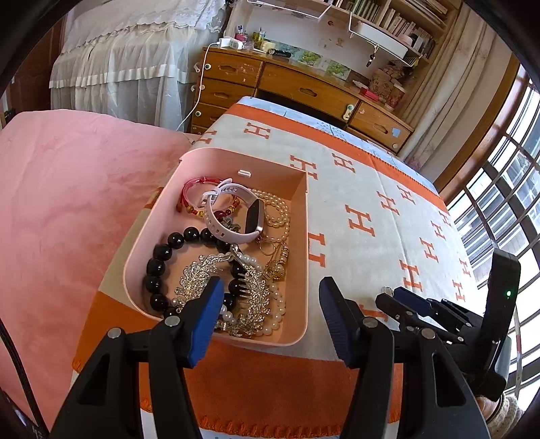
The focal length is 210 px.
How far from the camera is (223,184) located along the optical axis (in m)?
0.20

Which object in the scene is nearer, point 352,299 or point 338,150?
point 352,299

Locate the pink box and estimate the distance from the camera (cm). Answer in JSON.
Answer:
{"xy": [305, 270], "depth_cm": 15.1}

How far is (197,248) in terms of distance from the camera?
0.18 m

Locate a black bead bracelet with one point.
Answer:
[162,257]

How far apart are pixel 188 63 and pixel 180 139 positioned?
2.494 feet

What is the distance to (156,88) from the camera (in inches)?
31.70

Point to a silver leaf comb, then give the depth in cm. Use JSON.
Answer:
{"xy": [259, 302], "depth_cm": 15.5}

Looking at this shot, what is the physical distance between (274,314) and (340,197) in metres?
0.21

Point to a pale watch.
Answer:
(233,216)

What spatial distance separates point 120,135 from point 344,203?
60.1 centimetres

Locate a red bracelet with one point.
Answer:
(194, 196)

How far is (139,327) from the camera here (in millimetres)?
128

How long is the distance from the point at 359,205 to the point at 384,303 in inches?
6.48

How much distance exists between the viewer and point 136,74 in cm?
72.4

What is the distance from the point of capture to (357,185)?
33.6cm

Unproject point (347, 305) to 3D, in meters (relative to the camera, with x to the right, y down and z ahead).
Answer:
(0.036, 0.035, 0.086)

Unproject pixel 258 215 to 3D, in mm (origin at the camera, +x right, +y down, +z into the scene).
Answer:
(-10, -13, 194)

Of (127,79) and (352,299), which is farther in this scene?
(127,79)

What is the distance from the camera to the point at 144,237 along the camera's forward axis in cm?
13.5

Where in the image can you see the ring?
[387,289]

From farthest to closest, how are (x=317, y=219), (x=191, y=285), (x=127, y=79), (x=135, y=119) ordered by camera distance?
(x=135, y=119) > (x=127, y=79) > (x=317, y=219) > (x=191, y=285)

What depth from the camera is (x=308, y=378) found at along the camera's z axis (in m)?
0.14
